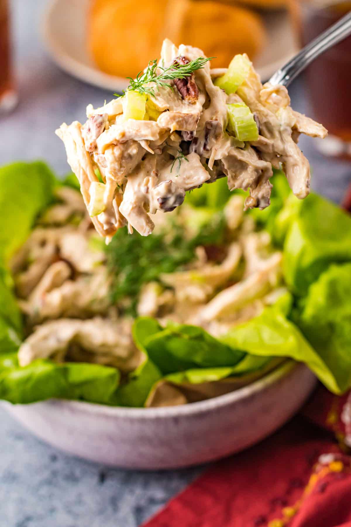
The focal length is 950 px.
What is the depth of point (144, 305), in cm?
50.9
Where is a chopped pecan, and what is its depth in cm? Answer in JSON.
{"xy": [186, 83], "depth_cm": 38.4}
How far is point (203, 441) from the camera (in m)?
0.455
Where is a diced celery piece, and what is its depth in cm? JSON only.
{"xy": [235, 74], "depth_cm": 40.1}
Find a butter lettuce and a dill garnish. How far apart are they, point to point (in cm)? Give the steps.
Butter lettuce: pixel (182, 346), depth ≈ 46.2 cm
Dill garnish: pixel (153, 257), depth ≈ 54.0 cm
Difference across the image ≈ 4.7 cm
Depth difference = 54.0 − 46.2 = 7.8 cm
Total distance = √(difference across the image² + depth difference²) = √(4.7² + 7.8²) = 9.1 cm
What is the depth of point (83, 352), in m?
0.498
